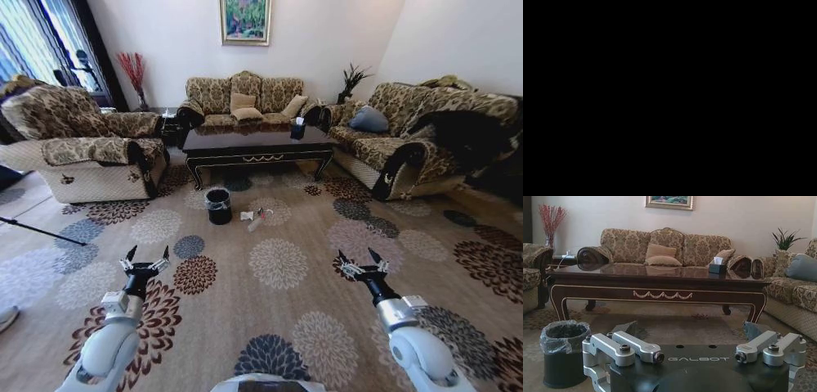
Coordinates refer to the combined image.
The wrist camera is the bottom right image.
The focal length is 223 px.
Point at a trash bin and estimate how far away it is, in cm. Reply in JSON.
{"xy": [564, 352], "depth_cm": 107.1}
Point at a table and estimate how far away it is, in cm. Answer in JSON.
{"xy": [660, 279], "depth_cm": 166.9}
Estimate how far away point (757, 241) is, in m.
3.875
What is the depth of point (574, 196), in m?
3.535
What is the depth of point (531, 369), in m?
1.249
